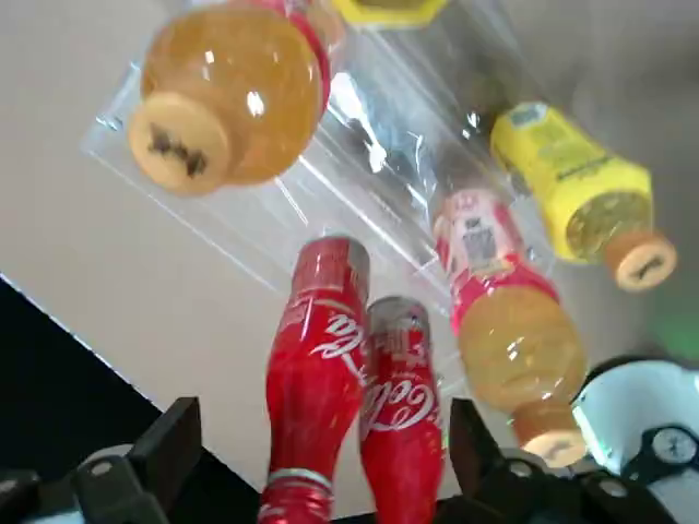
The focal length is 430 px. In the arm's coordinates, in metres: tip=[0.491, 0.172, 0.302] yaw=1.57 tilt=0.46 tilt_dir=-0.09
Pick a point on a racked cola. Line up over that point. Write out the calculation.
Racked cola: pixel (318, 382)
Spot straight below the gripper: (361, 144)
Error right in the picture: about -0.009 m
Error up in the picture: about -0.026 m
Picture right, in the arm's axes = (cos(yaw), sin(yaw)) = (cos(1.57), sin(1.57)) = (0.001, 1.000)
Picture up, in the arm's axes = (-sin(yaw), cos(yaw)) = (-1.000, 0.001)
Move = error right * picture right + error up * picture up = -0.009 * (0.001, 1.000) + (-0.026) * (-1.000, 0.001) = (0.026, -0.009) m
Goal = tip + move = (0.491, 0.172) + (0.026, -0.009) = (0.517, 0.163) m
Length of the move = sqrt(0.026^2 + (-0.009)^2) = 0.028 m
Lined up before moving (within 0.02 m)? 0.028 >= 0.02, so no
